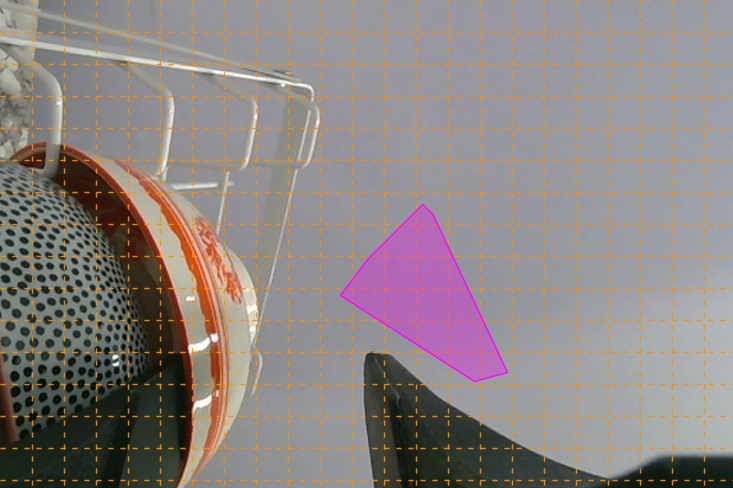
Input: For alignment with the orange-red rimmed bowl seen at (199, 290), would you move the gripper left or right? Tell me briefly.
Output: From what I can see, left.
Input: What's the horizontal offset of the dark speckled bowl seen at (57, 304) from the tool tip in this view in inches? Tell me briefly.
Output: Something like 1.6 in to the left.
